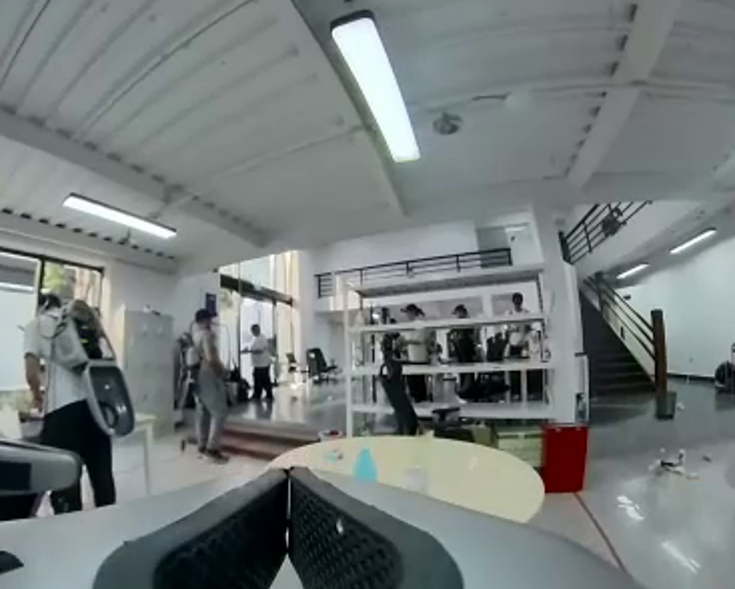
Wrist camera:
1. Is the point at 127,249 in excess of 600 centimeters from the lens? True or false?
false
